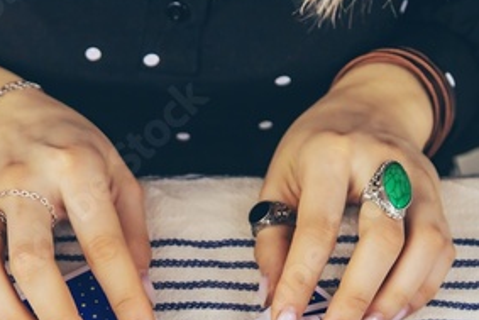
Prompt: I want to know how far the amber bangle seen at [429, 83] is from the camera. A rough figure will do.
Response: 958 mm

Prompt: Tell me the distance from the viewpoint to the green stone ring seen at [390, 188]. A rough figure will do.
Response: 871 mm

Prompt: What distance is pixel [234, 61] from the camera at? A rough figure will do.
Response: 952 mm

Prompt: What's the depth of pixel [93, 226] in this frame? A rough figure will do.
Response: 860 mm

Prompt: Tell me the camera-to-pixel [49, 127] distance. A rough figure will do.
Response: 893 mm

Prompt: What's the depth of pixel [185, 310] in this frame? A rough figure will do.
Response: 887 mm

